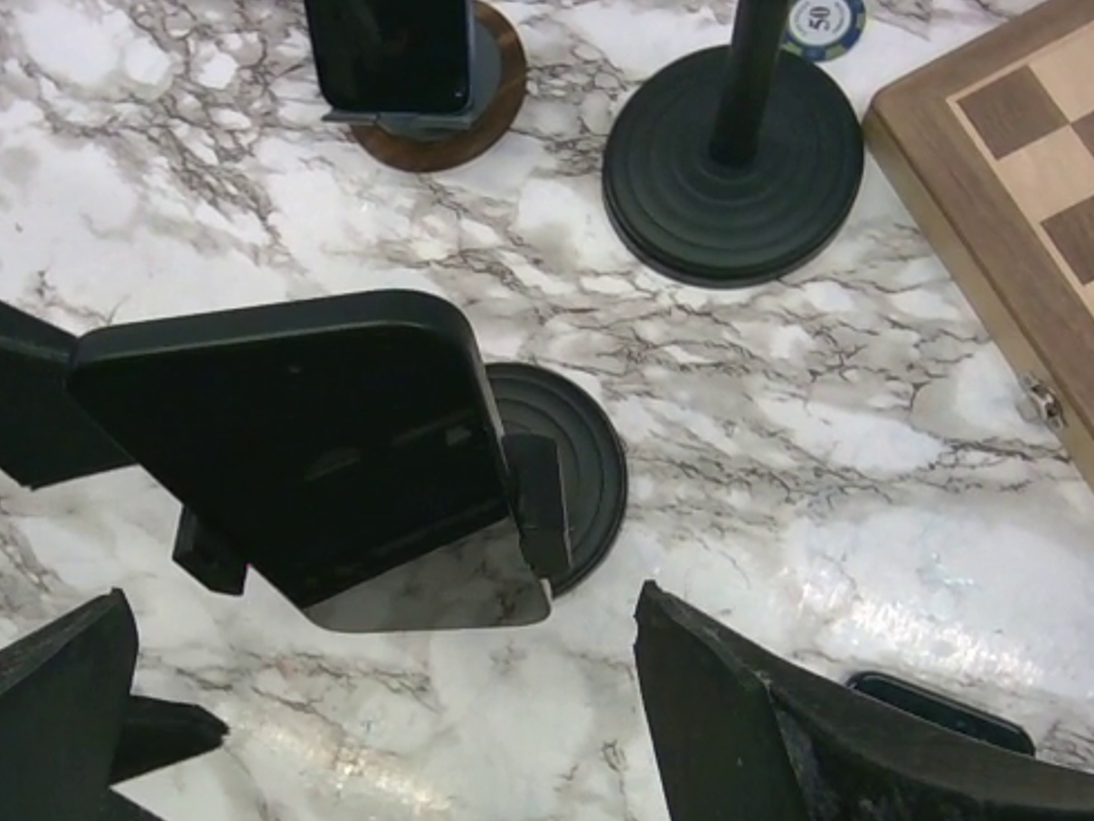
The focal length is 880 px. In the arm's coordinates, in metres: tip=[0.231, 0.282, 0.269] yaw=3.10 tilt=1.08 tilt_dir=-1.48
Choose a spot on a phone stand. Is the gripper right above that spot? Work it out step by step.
Phone stand: pixel (732, 173)
Spot straight below the gripper: (533, 651)
Error right in the image ≈ 0.098 m
Error up in the image ≈ 0.205 m
Image right, in the arm's axes = (cos(yaw), sin(yaw)) = (cos(3.10), sin(3.10)) = (-0.999, 0.042)
Image up, in the arm's axes = (-sin(yaw), cos(yaw)) = (-0.042, -0.999)
Move = error right * image right + error up * image up = 0.098 * (-0.999, 0.042) + 0.205 * (-0.042, -0.999) = (-0.107, -0.201) m
Goal = tip + move = (0.231, 0.282) + (-0.107, -0.201) = (0.124, 0.081) m
Length of the move = sqrt((-0.107)^2 + (-0.201)^2) = 0.228 m
Lined up (within 0.02 m)? 0.228 >= 0.02, so no
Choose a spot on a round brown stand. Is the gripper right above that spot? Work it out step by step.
Round brown stand: pixel (415, 155)
Spot straight below the gripper: (533, 651)
Error right in the image ≈ -0.048 m
Error up in the image ≈ 0.241 m
Image right, in the arm's axes = (cos(yaw), sin(yaw)) = (cos(3.10), sin(3.10)) = (-0.999, 0.042)
Image up, in the arm's axes = (-sin(yaw), cos(yaw)) = (-0.042, -0.999)
Move = error right * image right + error up * image up = -0.048 * (-0.999, 0.042) + 0.241 * (-0.042, -0.999) = (0.038, -0.243) m
Goal = tip + move = (0.231, 0.282) + (0.038, -0.243) = (0.269, 0.039) m
Length of the move = sqrt(0.038^2 + (-0.243)^2) = 0.246 m
Lined up (within 0.02 m)? 0.246 >= 0.02, so no
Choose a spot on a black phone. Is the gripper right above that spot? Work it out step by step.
Black phone: pixel (390, 21)
Spot straight below the gripper: (533, 651)
Error right in the image ≈ -0.041 m
Error up in the image ≈ 0.255 m
Image right, in the arm's axes = (cos(yaw), sin(yaw)) = (cos(3.10), sin(3.10)) = (-0.999, 0.042)
Image up, in the arm's axes = (-sin(yaw), cos(yaw)) = (-0.042, -0.999)
Move = error right * image right + error up * image up = -0.041 * (-0.999, 0.042) + 0.255 * (-0.042, -0.999) = (0.030, -0.256) m
Goal = tip + move = (0.231, 0.282) + (0.030, -0.256) = (0.261, 0.026) m
Length of the move = sqrt(0.030^2 + (-0.256)^2) = 0.258 m
Lined up (within 0.02 m)? 0.258 >= 0.02, so no
